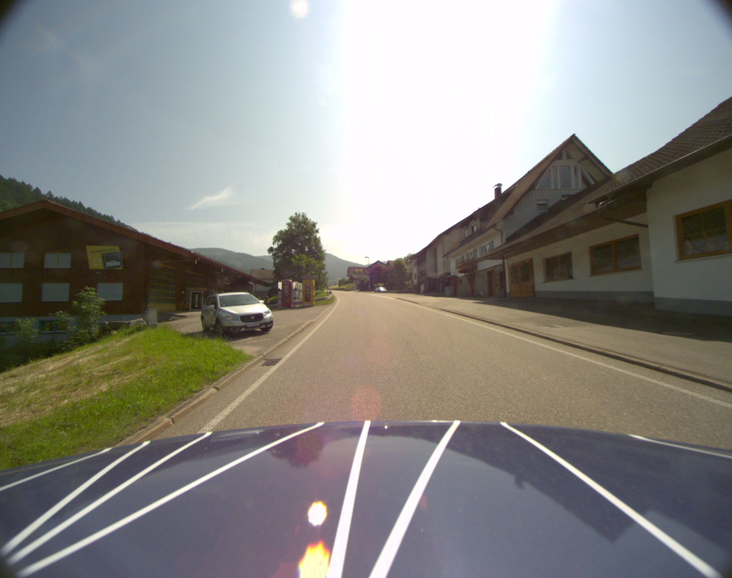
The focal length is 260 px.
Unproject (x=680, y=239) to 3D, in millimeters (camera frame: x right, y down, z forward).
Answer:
(9963, -1553, 8286)

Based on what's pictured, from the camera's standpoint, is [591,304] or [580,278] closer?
[591,304]

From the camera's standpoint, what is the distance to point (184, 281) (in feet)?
94.4

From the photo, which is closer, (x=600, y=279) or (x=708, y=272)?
(x=708, y=272)

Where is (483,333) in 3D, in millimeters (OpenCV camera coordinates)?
(3858, 1475, 8658)

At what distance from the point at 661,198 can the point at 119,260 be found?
3299 centimetres

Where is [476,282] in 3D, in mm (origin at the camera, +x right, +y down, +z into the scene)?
(11295, -676, 26946)

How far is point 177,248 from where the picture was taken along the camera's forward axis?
21.8m

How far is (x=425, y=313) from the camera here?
49.1 ft

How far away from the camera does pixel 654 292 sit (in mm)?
8940

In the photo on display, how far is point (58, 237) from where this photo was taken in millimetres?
21707

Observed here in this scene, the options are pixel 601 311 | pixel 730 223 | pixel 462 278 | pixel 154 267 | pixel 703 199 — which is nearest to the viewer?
pixel 730 223

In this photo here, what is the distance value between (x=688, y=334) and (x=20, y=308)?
125 feet

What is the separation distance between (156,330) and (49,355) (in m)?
9.77

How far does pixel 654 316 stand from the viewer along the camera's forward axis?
28.4 ft

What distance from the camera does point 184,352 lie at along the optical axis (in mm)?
7189

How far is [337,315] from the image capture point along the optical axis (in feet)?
53.2

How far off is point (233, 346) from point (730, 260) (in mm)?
14200

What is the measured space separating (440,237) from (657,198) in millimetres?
32033

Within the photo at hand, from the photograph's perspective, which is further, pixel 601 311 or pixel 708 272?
pixel 601 311

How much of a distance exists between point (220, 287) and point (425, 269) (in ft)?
125

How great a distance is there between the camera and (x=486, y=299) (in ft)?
71.6

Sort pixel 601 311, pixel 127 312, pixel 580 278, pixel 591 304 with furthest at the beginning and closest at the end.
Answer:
pixel 127 312 → pixel 580 278 → pixel 591 304 → pixel 601 311
